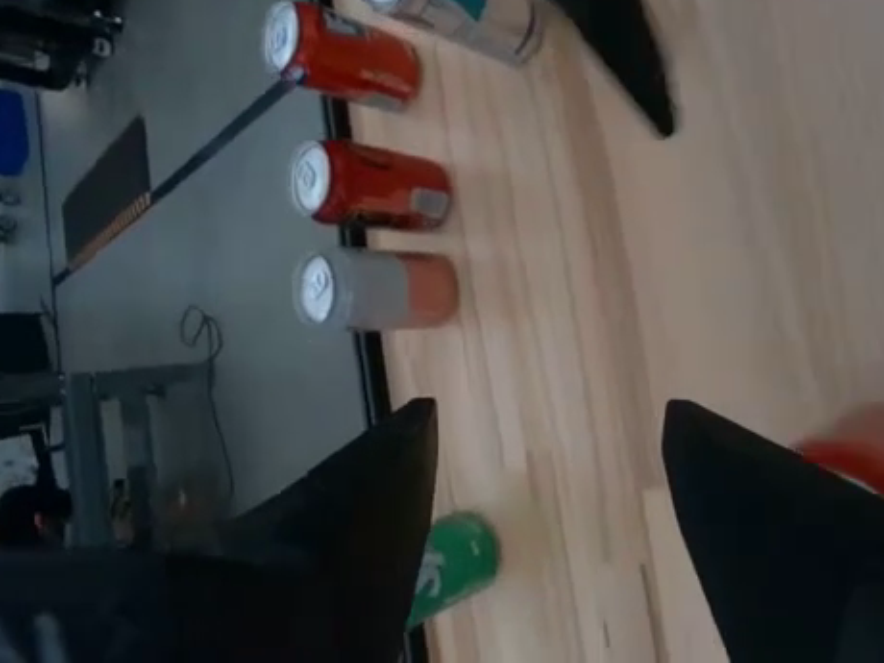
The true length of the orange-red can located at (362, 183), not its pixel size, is 0.13m.
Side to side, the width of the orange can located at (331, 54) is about 0.06m.
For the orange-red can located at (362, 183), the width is 0.06m.
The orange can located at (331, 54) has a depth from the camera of 0.48m.
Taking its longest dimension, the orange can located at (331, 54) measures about 0.13m.
